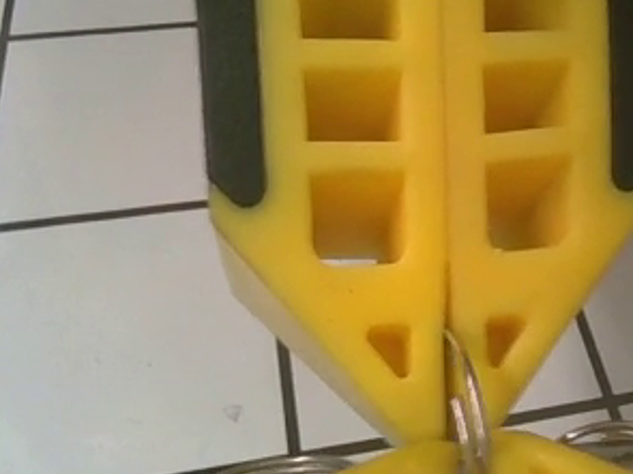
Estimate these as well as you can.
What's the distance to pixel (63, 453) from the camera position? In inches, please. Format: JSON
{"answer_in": 10.5}

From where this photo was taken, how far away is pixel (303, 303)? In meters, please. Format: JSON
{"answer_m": 0.091}

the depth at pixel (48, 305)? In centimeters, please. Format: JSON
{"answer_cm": 29.5}

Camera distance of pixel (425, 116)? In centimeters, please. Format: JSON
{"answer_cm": 9.0}

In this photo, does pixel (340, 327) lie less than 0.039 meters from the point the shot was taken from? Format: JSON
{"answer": false}

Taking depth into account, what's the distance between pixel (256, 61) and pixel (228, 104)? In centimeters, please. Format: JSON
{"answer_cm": 0.5}

